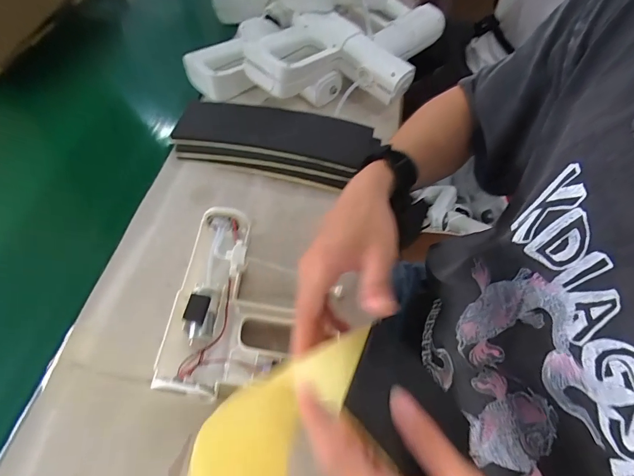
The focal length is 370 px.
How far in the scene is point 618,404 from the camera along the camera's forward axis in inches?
8.53

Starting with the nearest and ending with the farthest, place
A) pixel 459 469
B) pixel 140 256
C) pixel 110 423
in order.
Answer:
pixel 459 469
pixel 110 423
pixel 140 256

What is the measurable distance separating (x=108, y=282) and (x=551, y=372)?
46.2 centimetres

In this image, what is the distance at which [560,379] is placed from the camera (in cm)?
26.1

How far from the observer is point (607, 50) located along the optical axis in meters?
0.24

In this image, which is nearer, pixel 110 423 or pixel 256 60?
pixel 110 423

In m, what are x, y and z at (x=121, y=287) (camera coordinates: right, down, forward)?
(-0.234, 0.059, 0.441)

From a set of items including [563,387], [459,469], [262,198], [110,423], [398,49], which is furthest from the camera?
[398,49]

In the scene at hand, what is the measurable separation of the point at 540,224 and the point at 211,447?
277 millimetres

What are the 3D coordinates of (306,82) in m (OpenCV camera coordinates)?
(-0.017, -0.242, 0.573)

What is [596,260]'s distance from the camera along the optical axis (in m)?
0.23

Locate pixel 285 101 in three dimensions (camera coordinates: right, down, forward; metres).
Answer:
(-0.049, -0.212, 0.574)

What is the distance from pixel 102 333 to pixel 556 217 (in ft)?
1.46

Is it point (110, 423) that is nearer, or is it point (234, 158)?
point (110, 423)

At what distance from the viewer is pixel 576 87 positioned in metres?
0.27

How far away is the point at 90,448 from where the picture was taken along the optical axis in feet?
1.14

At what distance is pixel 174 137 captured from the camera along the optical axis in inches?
21.70

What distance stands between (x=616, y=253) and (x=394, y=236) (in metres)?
0.14

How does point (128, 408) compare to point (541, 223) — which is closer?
point (541, 223)

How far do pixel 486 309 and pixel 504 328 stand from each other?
36 mm

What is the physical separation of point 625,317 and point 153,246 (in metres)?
0.47

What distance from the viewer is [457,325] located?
405mm

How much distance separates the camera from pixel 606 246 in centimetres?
22.3
